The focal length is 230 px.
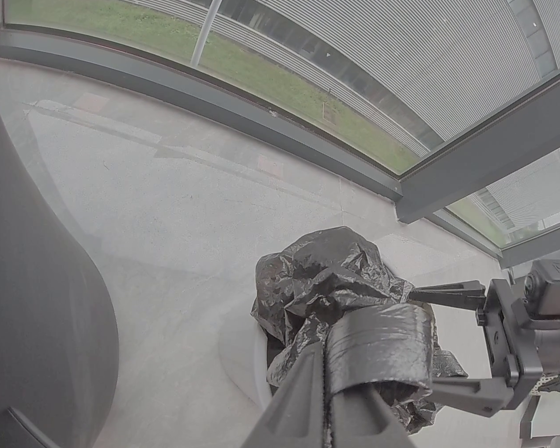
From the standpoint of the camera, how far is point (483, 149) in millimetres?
453

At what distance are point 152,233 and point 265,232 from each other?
221 millimetres

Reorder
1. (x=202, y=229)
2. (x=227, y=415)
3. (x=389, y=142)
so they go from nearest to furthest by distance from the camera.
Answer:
(x=227, y=415) → (x=202, y=229) → (x=389, y=142)

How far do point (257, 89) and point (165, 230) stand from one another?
1.234ft

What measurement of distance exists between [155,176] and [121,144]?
0.106 meters

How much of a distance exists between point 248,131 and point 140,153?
9.84 inches

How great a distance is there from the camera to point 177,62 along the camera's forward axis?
0.436m

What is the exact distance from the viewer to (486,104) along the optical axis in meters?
0.419

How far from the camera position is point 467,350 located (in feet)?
2.179

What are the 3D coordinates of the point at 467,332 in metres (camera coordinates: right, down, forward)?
(0.779, 0.472, 0.706)

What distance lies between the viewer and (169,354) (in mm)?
314

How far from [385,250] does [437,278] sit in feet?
1.043

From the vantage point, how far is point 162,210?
1.336 ft

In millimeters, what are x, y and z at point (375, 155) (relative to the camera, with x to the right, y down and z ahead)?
(299, -221, 671)

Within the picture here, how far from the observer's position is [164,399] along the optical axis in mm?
279

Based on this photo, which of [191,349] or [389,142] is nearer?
[191,349]

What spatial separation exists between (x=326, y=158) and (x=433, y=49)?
382 millimetres

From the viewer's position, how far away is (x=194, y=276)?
1.267 feet

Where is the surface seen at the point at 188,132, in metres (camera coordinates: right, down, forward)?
(-0.212, -0.205, 0.493)

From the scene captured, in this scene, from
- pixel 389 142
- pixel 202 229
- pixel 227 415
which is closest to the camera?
pixel 227 415

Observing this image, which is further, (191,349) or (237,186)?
(237,186)

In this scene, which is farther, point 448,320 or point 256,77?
point 448,320

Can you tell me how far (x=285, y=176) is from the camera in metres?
0.573
